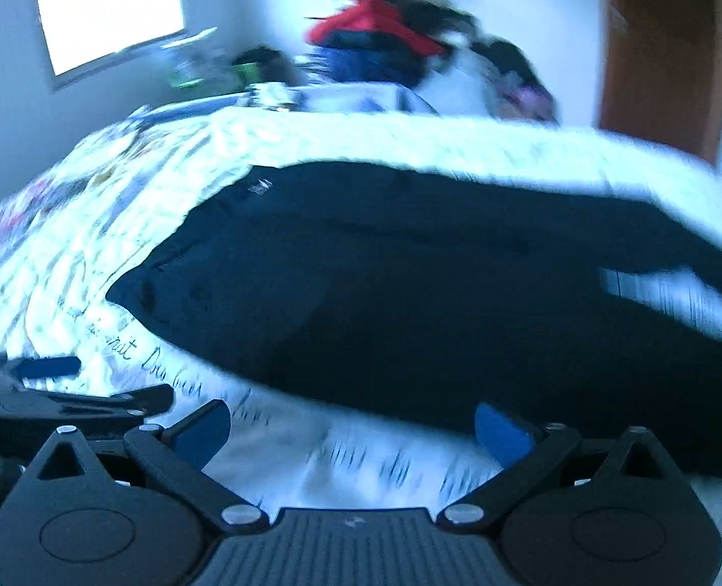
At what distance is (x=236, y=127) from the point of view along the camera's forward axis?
0.820 meters

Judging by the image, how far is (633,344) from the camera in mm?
227

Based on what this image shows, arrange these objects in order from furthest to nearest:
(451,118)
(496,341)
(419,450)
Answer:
(451,118) > (496,341) > (419,450)

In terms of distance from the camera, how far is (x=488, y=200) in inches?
15.58

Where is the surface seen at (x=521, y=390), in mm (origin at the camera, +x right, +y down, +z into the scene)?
(101, 60, 218)

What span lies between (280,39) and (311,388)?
3.087m

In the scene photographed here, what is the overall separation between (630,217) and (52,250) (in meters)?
0.798

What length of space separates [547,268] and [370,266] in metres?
0.155

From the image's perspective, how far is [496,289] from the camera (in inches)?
11.35

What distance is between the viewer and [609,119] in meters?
1.822

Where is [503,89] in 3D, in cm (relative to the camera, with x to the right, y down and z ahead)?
(79.9, -116.0, 181.0)

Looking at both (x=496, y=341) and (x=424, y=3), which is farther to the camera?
(x=424, y=3)

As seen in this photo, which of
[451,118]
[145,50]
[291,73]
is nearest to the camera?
[451,118]

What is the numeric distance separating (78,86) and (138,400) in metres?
2.492

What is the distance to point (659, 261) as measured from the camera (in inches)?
11.45

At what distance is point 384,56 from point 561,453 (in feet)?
6.490

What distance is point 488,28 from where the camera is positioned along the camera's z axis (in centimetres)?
186.8

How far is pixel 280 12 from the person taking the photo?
90.07 inches

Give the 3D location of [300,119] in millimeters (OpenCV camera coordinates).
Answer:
(-137, -403, 803)

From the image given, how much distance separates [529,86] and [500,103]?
0.254 meters

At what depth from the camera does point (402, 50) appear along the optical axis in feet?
5.378

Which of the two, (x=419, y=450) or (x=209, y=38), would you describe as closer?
(x=419, y=450)
